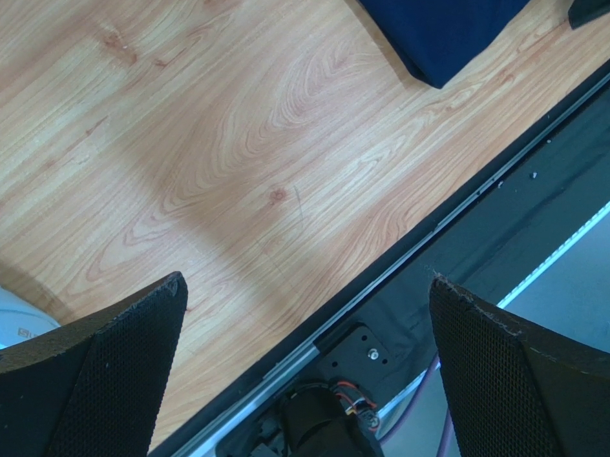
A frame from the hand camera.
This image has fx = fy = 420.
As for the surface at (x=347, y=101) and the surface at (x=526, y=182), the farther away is the surface at (x=526, y=182).
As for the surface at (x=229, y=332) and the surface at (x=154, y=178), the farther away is the surface at (x=229, y=332).
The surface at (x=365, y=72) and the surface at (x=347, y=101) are 30 mm apart.
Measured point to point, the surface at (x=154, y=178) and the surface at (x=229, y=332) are 157 mm apart.
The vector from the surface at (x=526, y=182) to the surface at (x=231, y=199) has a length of 314 mm.
